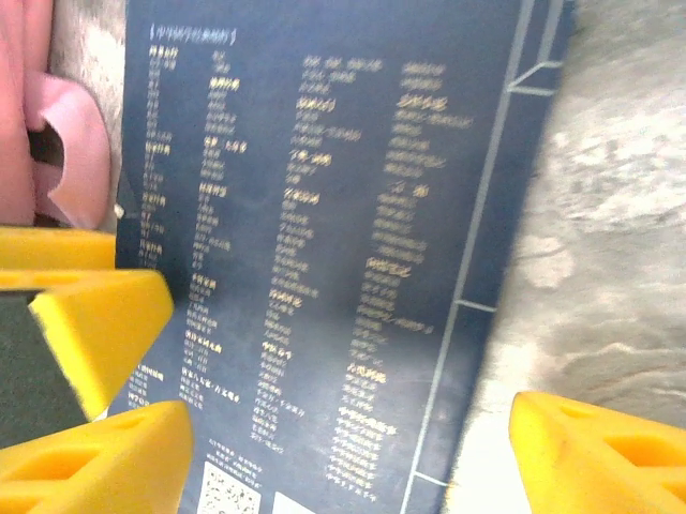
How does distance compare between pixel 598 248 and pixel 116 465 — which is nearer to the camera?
pixel 116 465

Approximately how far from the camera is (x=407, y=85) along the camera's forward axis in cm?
10.0

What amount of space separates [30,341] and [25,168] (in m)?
0.130

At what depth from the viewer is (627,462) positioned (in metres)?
0.062

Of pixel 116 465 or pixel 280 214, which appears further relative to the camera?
pixel 280 214

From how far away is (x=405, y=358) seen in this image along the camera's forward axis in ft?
0.359

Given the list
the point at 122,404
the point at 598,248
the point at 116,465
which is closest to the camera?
the point at 116,465

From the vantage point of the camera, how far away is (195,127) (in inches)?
5.13

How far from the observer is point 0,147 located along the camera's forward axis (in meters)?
0.174

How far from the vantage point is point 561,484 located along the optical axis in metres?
0.074

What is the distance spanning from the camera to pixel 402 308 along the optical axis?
107 mm

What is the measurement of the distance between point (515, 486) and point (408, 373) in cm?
4.0

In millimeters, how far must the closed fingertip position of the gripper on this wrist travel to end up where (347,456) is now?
37

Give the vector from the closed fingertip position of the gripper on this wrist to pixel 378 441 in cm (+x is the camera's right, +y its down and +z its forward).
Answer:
(0.9, 1.7, 2.4)

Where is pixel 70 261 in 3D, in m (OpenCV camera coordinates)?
(-0.103, 0.002, 0.155)

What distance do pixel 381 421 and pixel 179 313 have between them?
0.078 m

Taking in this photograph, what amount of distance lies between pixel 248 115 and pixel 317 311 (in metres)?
0.060

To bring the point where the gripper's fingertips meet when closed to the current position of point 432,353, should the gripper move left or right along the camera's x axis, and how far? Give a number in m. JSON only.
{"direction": "right", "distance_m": 0.021}

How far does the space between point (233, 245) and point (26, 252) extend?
0.080 m

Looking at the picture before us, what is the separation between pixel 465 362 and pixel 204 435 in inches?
3.84

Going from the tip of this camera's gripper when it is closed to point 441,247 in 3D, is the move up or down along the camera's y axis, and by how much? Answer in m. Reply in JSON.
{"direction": "up", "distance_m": 0.038}

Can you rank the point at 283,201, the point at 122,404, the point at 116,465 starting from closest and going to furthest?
the point at 116,465 < the point at 283,201 < the point at 122,404

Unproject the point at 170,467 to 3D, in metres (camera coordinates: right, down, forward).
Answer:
(-0.036, 0.043, 0.085)

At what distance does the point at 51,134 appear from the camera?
184 millimetres

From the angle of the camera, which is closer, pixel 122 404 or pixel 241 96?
pixel 241 96

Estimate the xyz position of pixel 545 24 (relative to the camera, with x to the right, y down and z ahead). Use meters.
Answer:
(0.043, -0.050, 0.088)

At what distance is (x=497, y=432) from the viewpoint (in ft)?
0.356
